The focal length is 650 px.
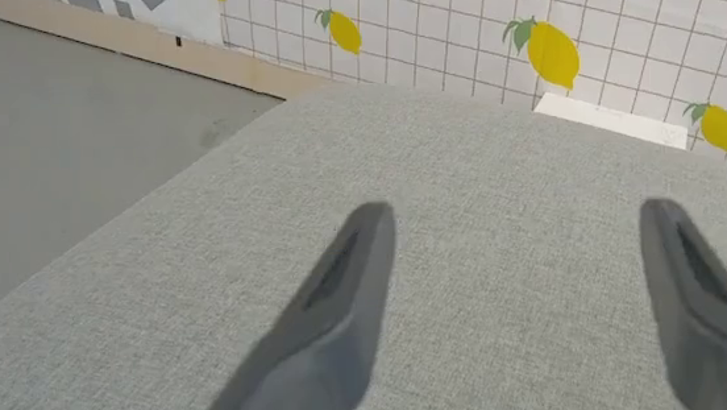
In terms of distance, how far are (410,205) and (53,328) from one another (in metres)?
0.166

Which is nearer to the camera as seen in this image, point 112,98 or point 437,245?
point 437,245

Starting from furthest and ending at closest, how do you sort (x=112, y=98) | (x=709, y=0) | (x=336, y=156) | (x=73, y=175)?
1. (x=112, y=98)
2. (x=73, y=175)
3. (x=709, y=0)
4. (x=336, y=156)

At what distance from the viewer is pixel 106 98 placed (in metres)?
1.215

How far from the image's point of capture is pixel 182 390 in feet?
0.840

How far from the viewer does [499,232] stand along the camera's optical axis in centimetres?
32.6

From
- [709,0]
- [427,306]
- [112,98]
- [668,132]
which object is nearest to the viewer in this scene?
[427,306]

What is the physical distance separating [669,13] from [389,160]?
24.95 inches

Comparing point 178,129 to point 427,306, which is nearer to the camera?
point 427,306

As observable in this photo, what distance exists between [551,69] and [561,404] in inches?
31.13

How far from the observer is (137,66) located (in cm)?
131.9

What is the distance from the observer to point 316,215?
344 millimetres

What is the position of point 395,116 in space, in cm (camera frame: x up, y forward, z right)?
(6.0, 44.3, 2.1)

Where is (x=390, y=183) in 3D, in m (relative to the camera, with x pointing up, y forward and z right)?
(0.012, 0.365, 0.015)

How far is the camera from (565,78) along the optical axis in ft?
3.099

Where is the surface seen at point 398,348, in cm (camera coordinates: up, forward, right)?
(-5.7, 26.6, 1.4)

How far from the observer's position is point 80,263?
0.319 m

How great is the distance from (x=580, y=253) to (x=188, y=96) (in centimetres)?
103.2

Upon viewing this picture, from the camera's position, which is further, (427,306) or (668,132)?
(668,132)

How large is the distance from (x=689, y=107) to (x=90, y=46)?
44.41 inches

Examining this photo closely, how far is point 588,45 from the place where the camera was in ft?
2.956

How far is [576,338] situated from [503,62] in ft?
2.551

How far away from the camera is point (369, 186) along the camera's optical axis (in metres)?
0.363
